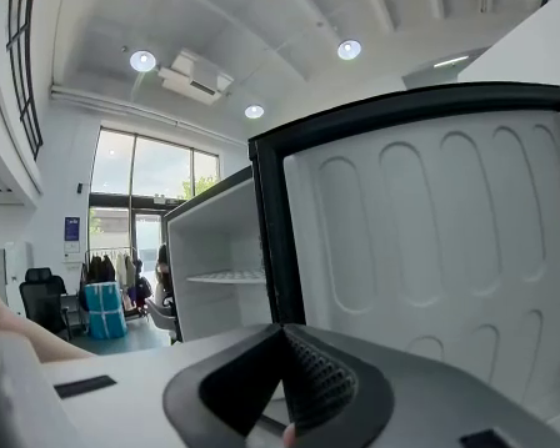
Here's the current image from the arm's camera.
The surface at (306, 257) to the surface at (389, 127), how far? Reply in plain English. Measured point to point, the surface at (306, 257) and the surface at (389, 127) are 14.4 cm apart.
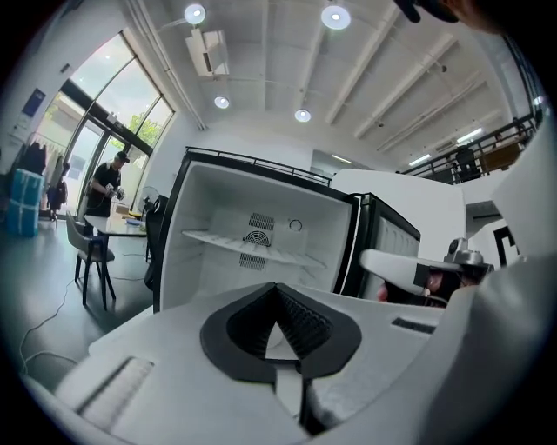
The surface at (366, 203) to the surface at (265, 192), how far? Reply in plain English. Measured point to point, the surface at (366, 203) and the surface at (265, 192) are 23.2 cm apart.
